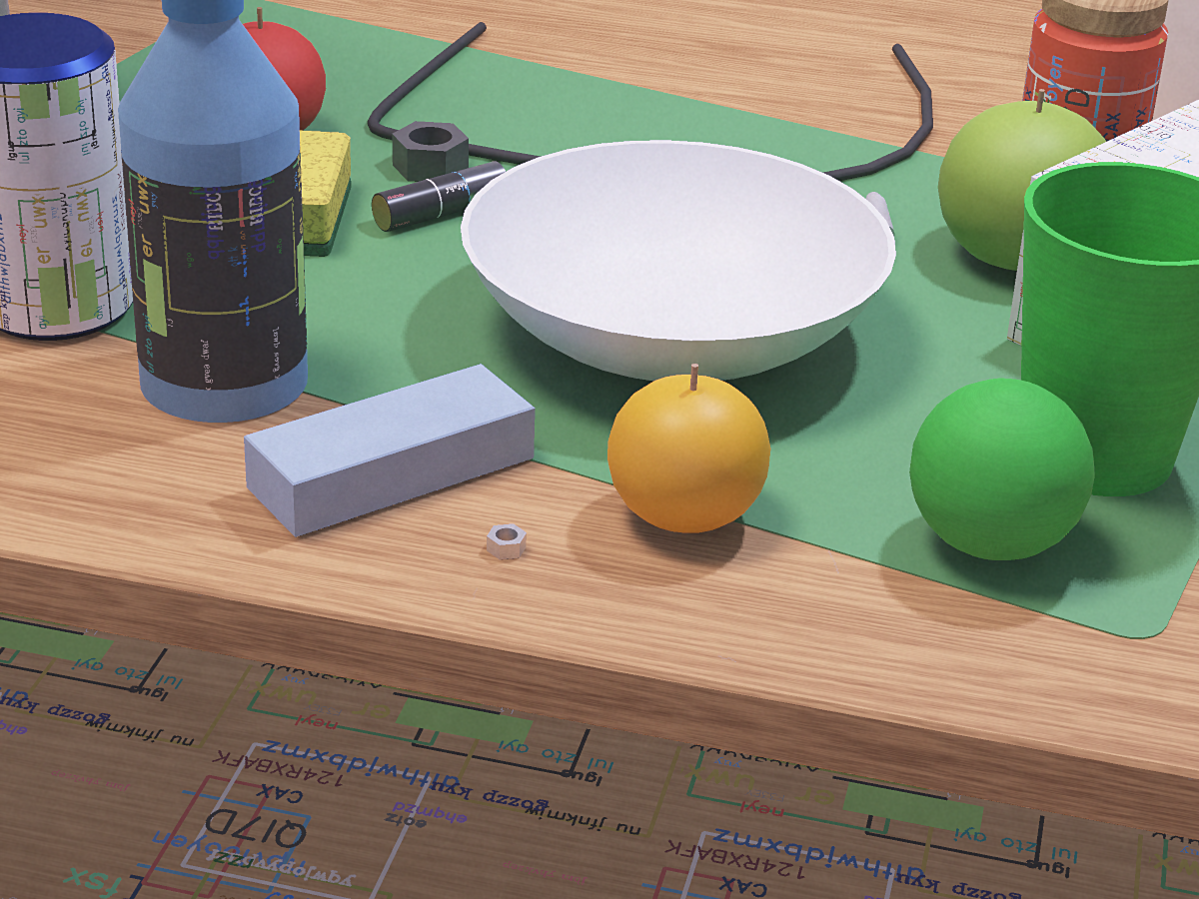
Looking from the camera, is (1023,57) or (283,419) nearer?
(283,419)

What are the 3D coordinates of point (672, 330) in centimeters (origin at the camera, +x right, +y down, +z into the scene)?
(3.1, -5.1, 98.4)

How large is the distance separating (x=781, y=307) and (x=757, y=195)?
6.2 cm

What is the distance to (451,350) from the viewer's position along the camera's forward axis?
38.20 inches

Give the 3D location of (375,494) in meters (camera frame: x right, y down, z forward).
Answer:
(-0.084, 0.017, 0.862)

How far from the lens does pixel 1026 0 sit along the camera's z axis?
4.390 feet

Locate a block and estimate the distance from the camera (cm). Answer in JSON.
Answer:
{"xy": [388, 449], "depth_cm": 85.9}

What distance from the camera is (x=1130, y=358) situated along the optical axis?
852 millimetres

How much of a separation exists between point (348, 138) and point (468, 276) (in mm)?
105

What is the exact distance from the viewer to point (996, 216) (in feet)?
3.316

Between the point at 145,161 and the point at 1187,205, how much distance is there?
1.307ft

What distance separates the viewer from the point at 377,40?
1.249m

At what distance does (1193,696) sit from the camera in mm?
791

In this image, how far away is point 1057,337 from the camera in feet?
2.830

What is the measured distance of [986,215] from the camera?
3.324 feet

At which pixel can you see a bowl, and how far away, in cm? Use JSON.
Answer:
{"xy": [676, 256], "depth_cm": 103.2}

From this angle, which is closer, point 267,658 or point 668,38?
point 267,658

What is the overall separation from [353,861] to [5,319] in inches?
28.71

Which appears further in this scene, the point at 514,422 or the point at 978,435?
the point at 514,422
